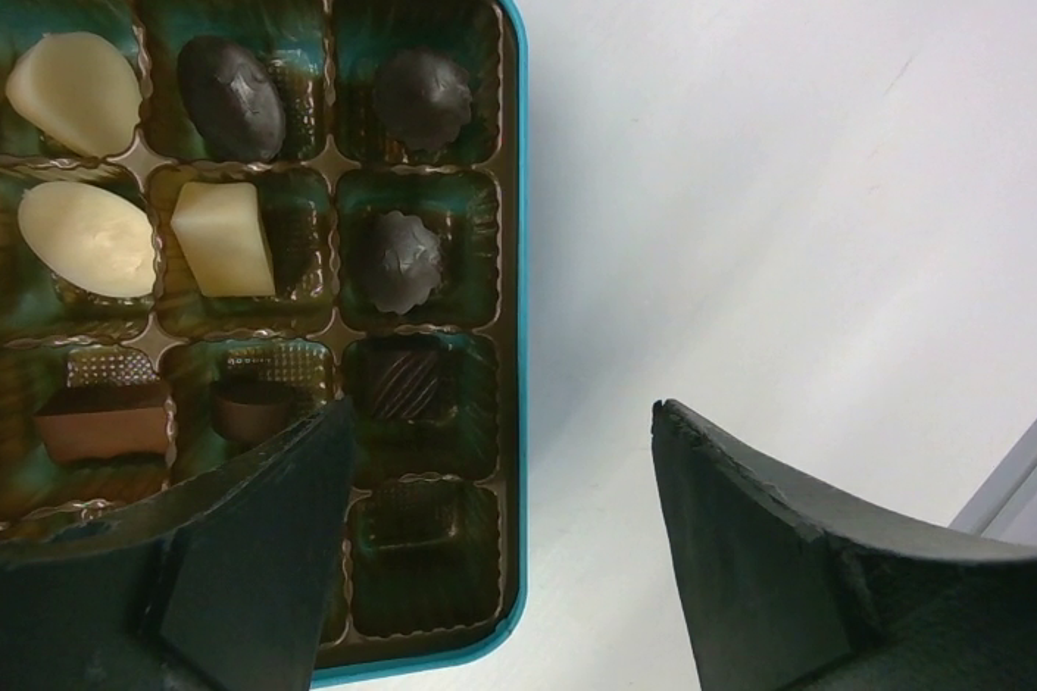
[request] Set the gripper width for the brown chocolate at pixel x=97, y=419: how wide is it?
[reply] 20 millimeters.
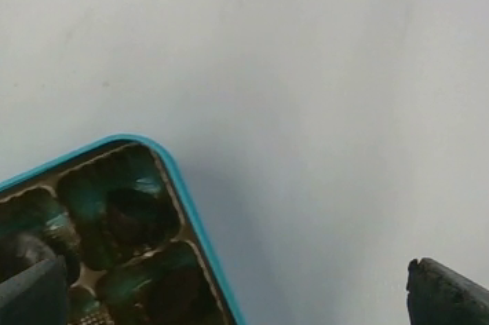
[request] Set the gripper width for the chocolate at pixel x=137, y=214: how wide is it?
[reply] 25 millimeters.
